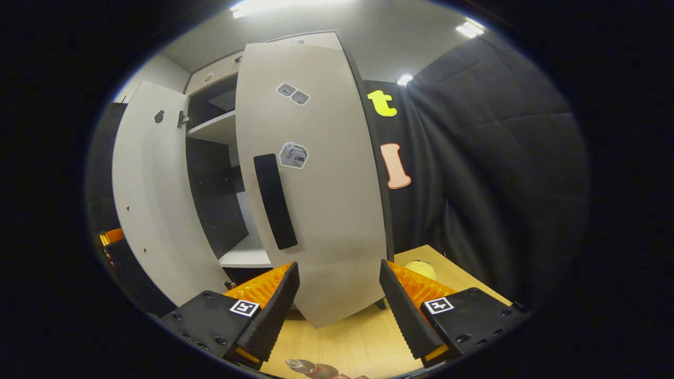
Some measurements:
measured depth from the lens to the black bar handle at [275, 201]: 23 centimeters
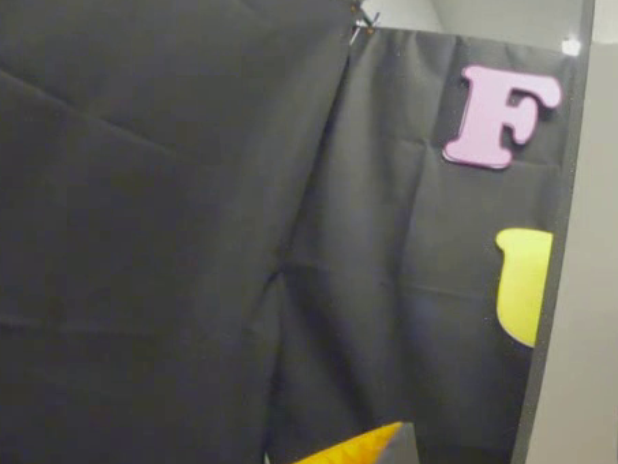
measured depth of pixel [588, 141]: 40 centimeters
